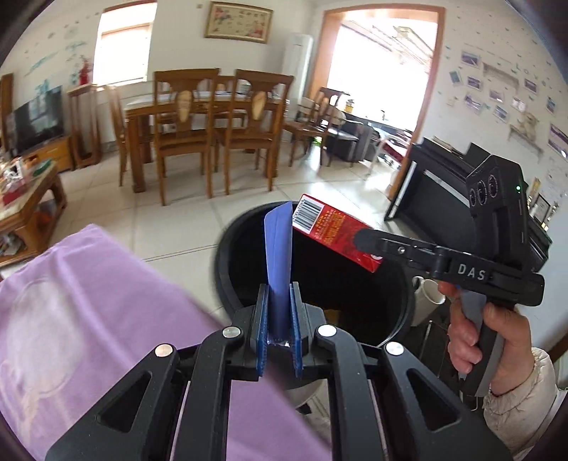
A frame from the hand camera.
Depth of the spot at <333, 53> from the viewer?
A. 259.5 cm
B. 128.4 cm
A
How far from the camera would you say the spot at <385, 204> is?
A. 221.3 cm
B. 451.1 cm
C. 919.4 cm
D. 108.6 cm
A
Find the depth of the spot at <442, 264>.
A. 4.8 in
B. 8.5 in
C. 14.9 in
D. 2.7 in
A
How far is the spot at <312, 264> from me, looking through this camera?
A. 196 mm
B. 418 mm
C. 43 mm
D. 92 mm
B
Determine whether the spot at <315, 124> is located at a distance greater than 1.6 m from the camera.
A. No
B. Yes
B
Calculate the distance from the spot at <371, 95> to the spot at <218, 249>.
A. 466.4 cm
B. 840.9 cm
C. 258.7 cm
A
